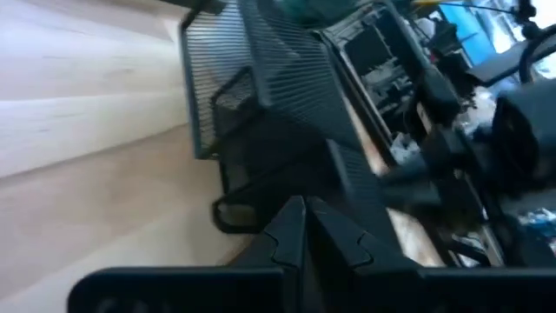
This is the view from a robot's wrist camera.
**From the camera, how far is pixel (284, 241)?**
about 2.7 in

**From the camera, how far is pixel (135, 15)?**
about 9.7 in

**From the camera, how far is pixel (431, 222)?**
about 8.7 in

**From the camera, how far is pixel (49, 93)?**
about 6.5 in

